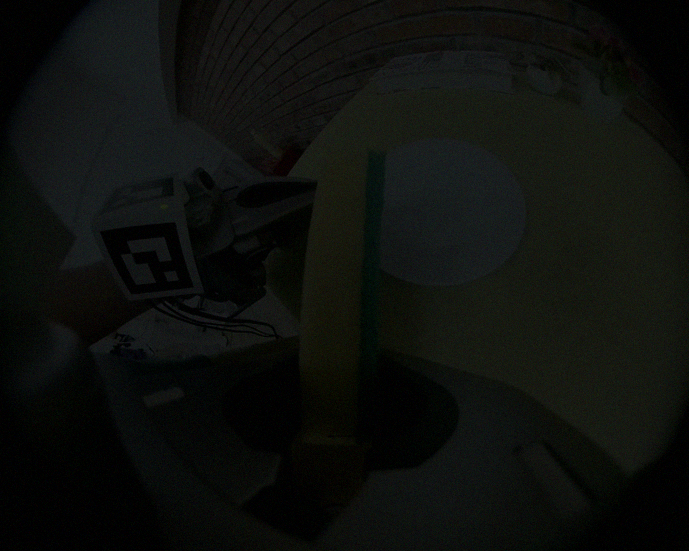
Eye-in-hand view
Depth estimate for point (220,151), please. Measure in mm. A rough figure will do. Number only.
1413

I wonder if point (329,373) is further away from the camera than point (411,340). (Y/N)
N

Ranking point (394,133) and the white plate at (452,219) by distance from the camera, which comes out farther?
point (394,133)

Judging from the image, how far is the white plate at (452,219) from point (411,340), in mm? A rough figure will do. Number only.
102

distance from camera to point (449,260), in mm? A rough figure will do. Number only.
106

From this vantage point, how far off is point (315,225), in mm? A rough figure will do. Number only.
79

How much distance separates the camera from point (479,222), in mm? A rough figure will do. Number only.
104

